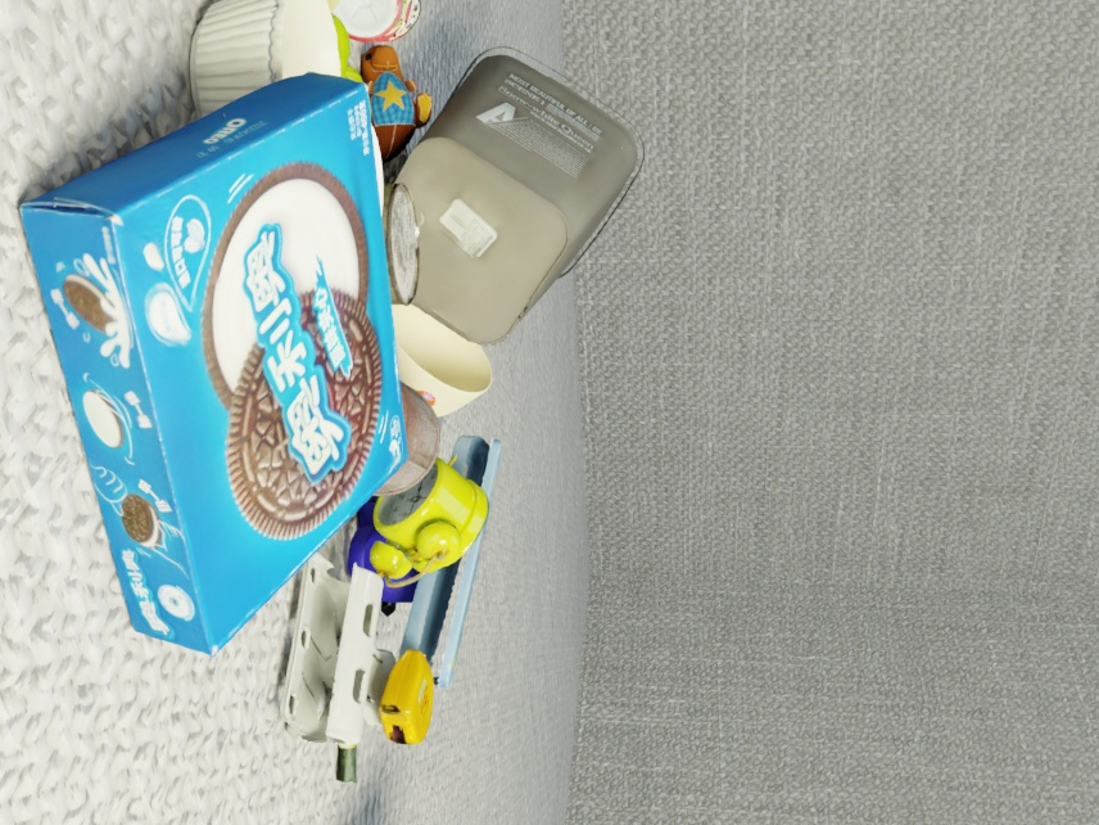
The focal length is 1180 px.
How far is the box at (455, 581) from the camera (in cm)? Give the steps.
Edges: (492, 440), (436, 685)
Actual span ~ 20.7 cm
Apparent span = sqrt((492 - 436)**2 + (685 - 440)**2) = 251 px
Distance = focal length * actual span / apparent span = 1180 * 20.7 / 251 = 97.3 cm
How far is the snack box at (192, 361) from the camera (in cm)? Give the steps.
Edges: (100, 165), (229, 641)
Actual span ~ 25.1 cm
Apparent span = sqrt((229 - 100)**2 + (641 - 165)**2) = 493 px
Distance = focal length * actual span / apparent span = 1180 * 25.1 / 493 = 60.1 cm
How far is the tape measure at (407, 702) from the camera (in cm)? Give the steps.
Edges: (418, 649), (398, 743)
Actual span ~ 7.2 cm
Apparent span = sqrt((418 - 398)**2 + (743 - 649)**2) = 96 px
Distance = focal length * actual span / apparent span = 1180 * 7.2 / 96 = 88.5 cm
